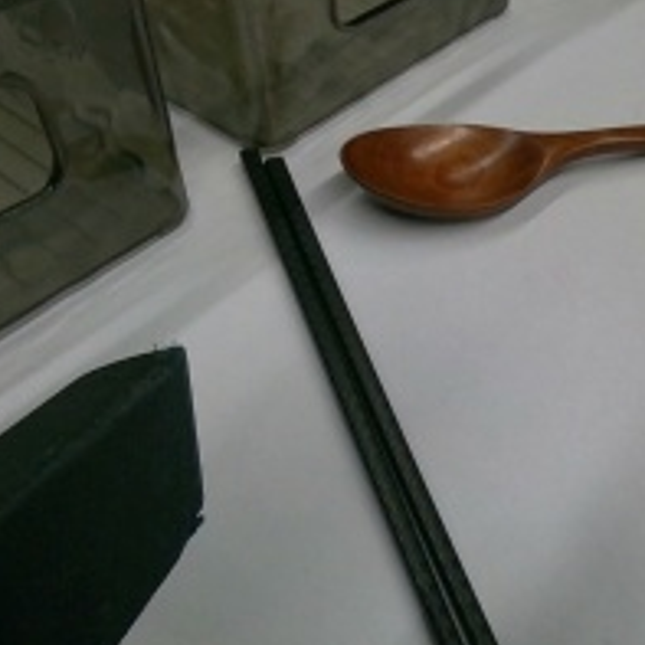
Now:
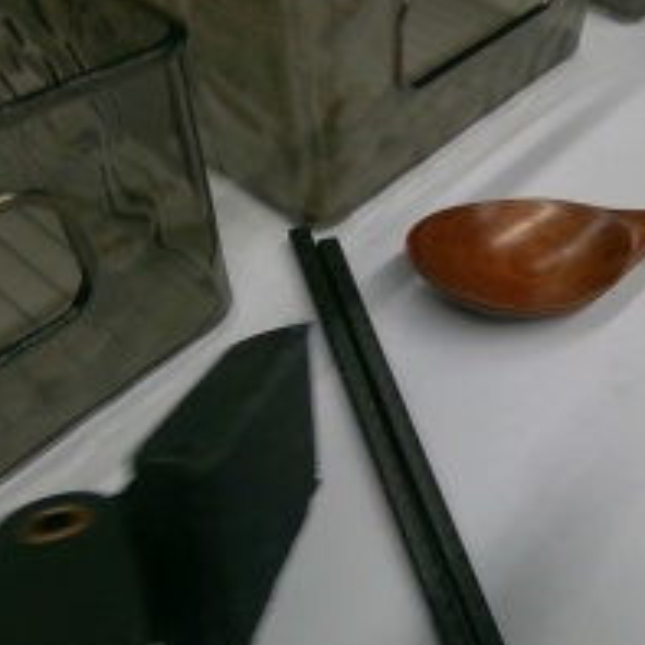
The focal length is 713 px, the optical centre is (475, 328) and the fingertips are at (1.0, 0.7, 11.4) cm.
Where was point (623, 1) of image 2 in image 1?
out of view
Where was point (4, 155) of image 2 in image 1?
out of view
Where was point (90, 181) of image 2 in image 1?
[57, 77]
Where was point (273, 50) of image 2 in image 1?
out of view
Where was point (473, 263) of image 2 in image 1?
[401, 174]
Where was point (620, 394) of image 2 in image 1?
[529, 281]
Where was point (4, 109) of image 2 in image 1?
out of view
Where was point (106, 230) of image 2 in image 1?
[75, 130]
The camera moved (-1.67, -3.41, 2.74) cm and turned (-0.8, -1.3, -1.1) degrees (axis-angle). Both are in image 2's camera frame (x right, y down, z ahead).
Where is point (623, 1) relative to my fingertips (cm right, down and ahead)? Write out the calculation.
Match in image 1: out of view, so can't triangulate
Estimated depth ≈ 30.1 cm
Right of the camera = (x - centre x) × depth / focal length = (623 - 475) × 30.1 / 713 = 6.2 cm
Down from the camera = (y - centre y) × depth / focal length = (1 - 328) × 30.1 / 713 = -13.8 cm
From the fingertips = (right, down, depth) - fingertips = (6.2, -13.8, 30.1) - (1.0, 0.7, 11.4) = (5.2, -14.5, 18.7) cm
Is that point where the fingertips would close? no
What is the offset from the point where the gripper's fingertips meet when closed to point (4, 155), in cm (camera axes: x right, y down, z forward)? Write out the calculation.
Match in image 1: out of view, so can't triangulate
Estimated depth ≈ 11.7 cm
Right of the camera = (x - centre x) × depth / focal length = (4 - 475) × 11.7 / 713 = -7.7 cm
Down from the camera = (y - centre y) × depth / focal length = (155 - 328) × 11.7 / 713 = -2.8 cm
From the fingertips = (right, down, depth) - fingertips = (-7.7, -2.8, 11.7) - (1.0, 0.7, 11.4) = (-8.7, -3.5, 0.3) cm
Is that point where the fingertips would close? no
